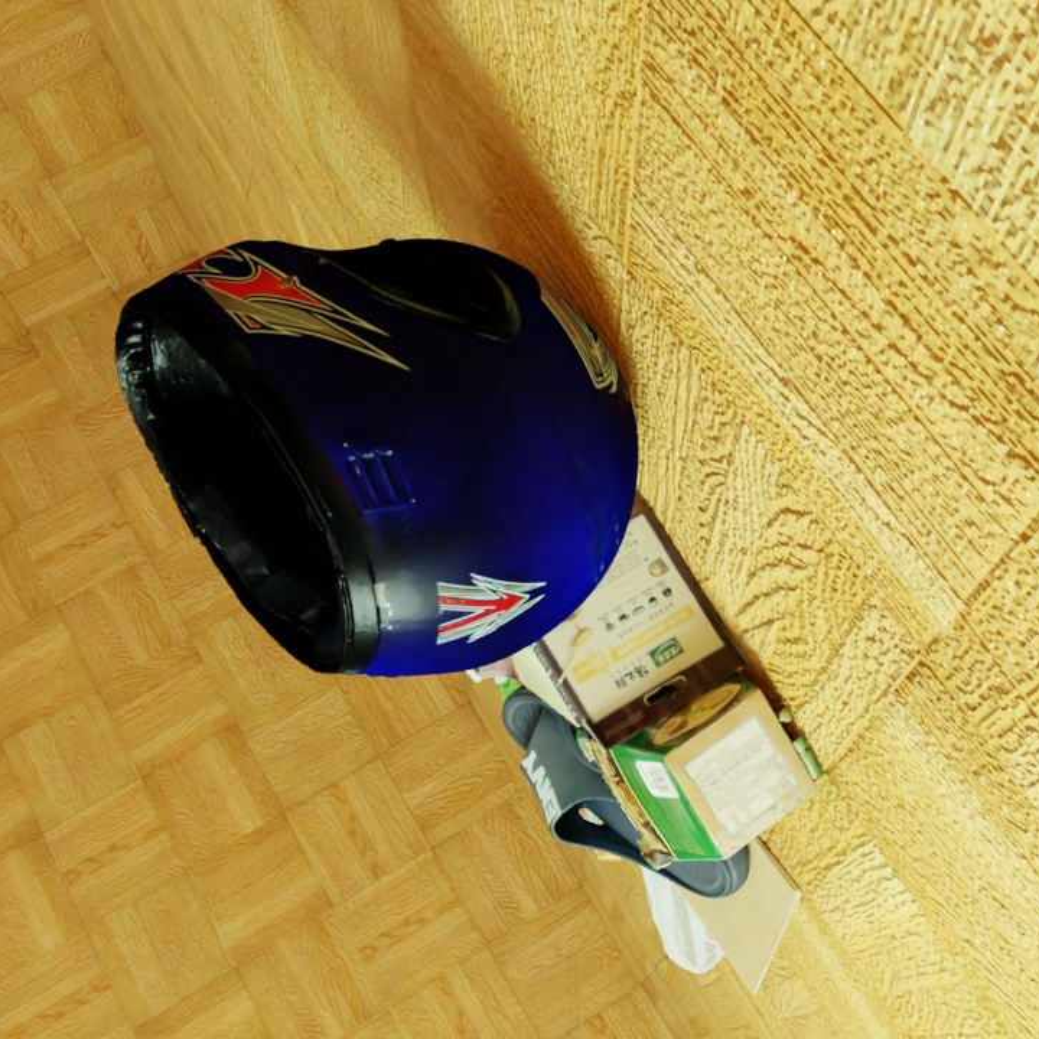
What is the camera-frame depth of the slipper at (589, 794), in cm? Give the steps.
Opposite edges: (502, 694), (748, 878)
True size across the line of sight ≈ 26.5 cm
Size in pixels = √((748 - 502)² + (878 - 694)²) = 307 px
Focal length ≈ 1320 px
Depth = focal length × true size / size in pixels = 1320 × 26.5 / 307 = 113.9 cm
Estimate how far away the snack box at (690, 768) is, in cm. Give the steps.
Opposite edges: (631, 818), (800, 737)
True size across the line of sight ≈ 12.3 cm
Size in pixels = √((800 - 631)² + (818 - 737)²) = 187 px
Depth = focal length × true size / size in pixels = 1320 × 12.3 / 187 = 86.8 cm
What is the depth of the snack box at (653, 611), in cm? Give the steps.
Opposite edges: (636, 512), (738, 672)
True size across the line of sight ≈ 12.6 cm
Size in pixels = √((738 - 636)² + (672 - 512)²) = 190 px
Depth = focal length × true size / size in pixels = 1320 × 12.6 / 190 = 87.5 cm
